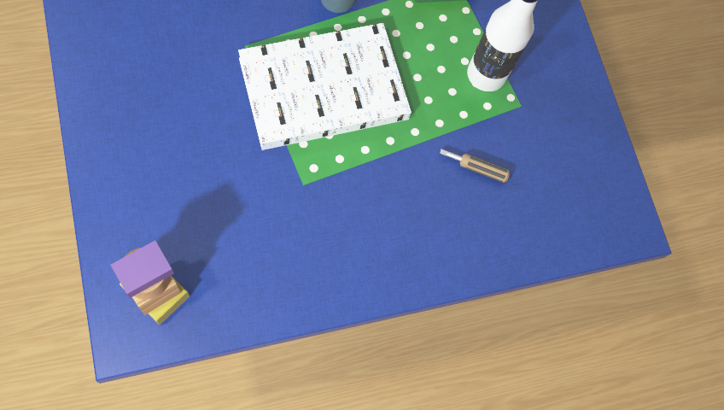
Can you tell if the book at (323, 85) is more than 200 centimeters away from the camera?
No
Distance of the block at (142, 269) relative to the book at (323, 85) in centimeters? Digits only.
38.5
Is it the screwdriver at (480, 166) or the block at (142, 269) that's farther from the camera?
screwdriver
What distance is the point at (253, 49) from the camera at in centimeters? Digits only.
117.0
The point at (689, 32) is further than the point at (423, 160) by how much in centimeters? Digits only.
100.8
